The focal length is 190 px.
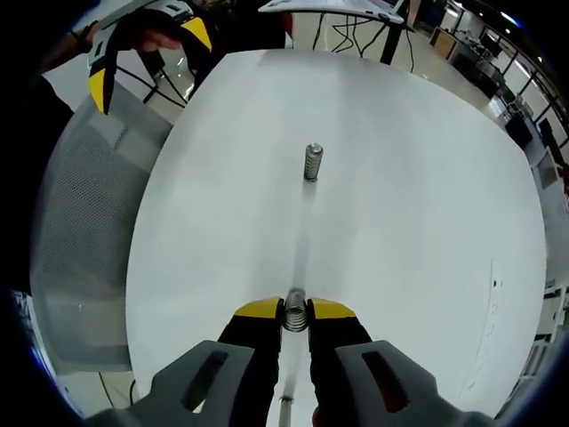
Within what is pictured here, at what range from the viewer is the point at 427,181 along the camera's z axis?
210 mm

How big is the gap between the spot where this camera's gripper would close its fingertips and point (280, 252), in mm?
71

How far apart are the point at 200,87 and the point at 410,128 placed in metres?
0.394

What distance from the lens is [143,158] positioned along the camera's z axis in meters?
0.227

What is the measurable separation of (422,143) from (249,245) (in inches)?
11.56

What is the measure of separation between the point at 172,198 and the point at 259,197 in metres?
0.118

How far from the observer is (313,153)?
0.519 feet

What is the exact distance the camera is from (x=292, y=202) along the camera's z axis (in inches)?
8.03

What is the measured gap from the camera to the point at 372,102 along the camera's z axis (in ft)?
0.825

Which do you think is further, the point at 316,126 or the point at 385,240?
the point at 316,126

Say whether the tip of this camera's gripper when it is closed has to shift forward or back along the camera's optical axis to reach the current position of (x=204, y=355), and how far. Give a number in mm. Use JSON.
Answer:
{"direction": "back", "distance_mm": 77}

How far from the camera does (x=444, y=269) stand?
176 millimetres

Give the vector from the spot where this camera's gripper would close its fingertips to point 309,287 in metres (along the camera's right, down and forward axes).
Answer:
(0.014, 0.008, 0.053)

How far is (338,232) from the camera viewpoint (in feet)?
0.635

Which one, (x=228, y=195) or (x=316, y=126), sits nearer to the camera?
(x=228, y=195)

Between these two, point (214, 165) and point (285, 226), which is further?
point (214, 165)

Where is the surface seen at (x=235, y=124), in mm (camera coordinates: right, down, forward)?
(-81, -133, 239)

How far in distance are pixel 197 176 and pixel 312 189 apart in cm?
14.5

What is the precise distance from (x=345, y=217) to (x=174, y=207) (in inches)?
8.13

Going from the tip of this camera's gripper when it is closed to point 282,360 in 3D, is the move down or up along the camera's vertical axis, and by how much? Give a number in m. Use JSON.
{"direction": "down", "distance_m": 0.089}

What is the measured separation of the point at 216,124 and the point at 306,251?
22.0 centimetres

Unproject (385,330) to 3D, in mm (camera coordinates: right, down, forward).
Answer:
(103, 124, 162)

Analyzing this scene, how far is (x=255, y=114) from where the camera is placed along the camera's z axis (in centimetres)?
24.3

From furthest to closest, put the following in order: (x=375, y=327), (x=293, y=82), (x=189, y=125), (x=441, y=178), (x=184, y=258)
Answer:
(x=293, y=82)
(x=189, y=125)
(x=441, y=178)
(x=184, y=258)
(x=375, y=327)

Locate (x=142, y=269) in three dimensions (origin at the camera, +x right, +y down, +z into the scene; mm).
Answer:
(-195, 69, 183)

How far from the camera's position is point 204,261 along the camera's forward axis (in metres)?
0.187

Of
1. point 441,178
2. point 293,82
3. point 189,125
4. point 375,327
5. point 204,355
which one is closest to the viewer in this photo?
point 204,355
